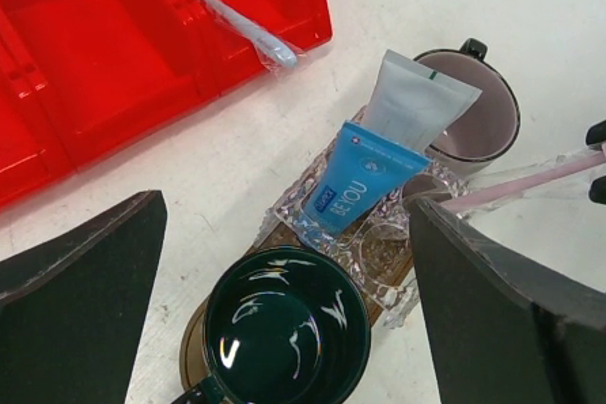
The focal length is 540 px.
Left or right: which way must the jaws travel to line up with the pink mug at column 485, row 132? right
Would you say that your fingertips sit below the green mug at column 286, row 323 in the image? no
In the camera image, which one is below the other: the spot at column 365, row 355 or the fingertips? the spot at column 365, row 355
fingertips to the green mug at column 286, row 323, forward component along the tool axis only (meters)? 0.047 m
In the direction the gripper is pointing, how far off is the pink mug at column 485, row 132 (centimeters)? 17.9 cm
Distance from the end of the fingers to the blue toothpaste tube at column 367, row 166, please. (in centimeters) 13.0 cm
